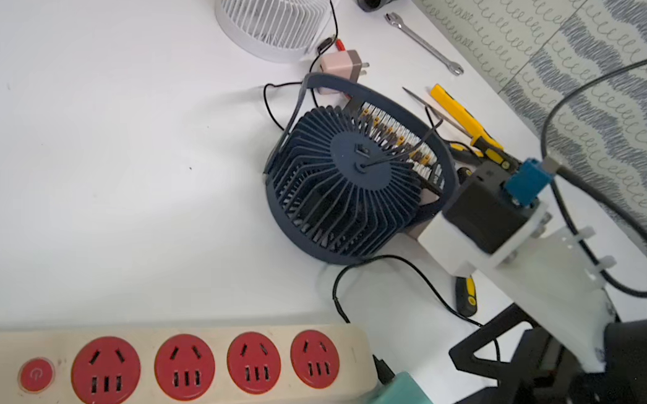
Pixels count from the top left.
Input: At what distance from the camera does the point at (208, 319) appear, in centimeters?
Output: Somewhere near 29.3 centimeters.
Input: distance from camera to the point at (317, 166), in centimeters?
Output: Looks like 34.5 centimeters.
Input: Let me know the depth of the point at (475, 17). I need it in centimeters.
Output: Maybe 76.7 centimeters.
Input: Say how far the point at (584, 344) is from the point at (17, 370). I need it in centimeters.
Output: About 28.3 centimeters, straight-line.
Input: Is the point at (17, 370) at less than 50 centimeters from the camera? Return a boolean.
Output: true
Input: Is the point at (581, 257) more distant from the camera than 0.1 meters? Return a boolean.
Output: true
